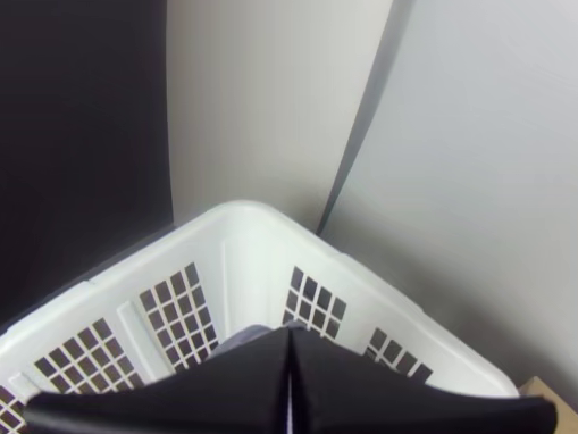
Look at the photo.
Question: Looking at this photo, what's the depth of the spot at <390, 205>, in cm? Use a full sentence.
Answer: The spot at <390, 205> appears at a camera distance of 59.9 cm.

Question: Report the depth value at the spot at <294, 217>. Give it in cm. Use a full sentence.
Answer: The depth of the spot at <294, 217> is 79.4 cm.

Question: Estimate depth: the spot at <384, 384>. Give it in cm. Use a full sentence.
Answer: The camera sees the spot at <384, 384> at a depth of 5.8 cm.

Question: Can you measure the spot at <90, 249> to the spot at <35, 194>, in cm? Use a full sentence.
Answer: The vector from the spot at <90, 249> to the spot at <35, 194> has a length of 27.3 cm.

